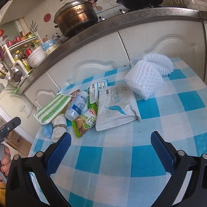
Which has the larger depth value, the foam netting at (148, 76) or pixel (149, 155)? Answer in a sentence. -> Checking the foam netting at (148, 76) against pixel (149, 155), the farther from the camera turns out to be the foam netting at (148, 76).
I'm trying to figure out if pixel (147, 35) or pixel (186, 96) is closer to the camera. Which? Answer in a sentence. -> Looking at pixel (147, 35) and pixel (186, 96), the camera sits closer to pixel (186, 96).
Judging from the image, how far is the foam netting at (148, 76) from the white pouch at (116, 108)? Give it in centimeters. A rough figure will do. Answer in a sentence. -> As the crow flies, the foam netting at (148, 76) to the white pouch at (116, 108) is 9 cm.
Now find how far the snack bag at (84, 121) is from pixel (112, 86). Give it in centimeters. A rough figure will do. Answer in a sentence. -> The segment joining pixel (112, 86) and the snack bag at (84, 121) has a length of 13 cm.
Pixel (32, 76) and pixel (147, 35): distance? Give it in centimeters. A rough figure will do. Answer in a sentence. -> The segment joining pixel (32, 76) and pixel (147, 35) has a length of 64 cm.
Distance of the snack bag at (84, 121) from the lens? Give it in centimeters. A rough figure will do. Answer in a sentence. -> From the lens, the snack bag at (84, 121) is about 22 cm away.
If I'm looking through this camera, how far away is pixel (154, 184)? Give it in centimeters. A rough figure will do. Tell me briefly. -> From the lens, pixel (154, 184) is about 9 cm away.
Tell me which of pixel (124, 34) and the white pouch at (116, 108) is more distant from the lens. Answer in a sentence. -> Measured from the camera, the farther of pixel (124, 34) and the white pouch at (116, 108) is pixel (124, 34).
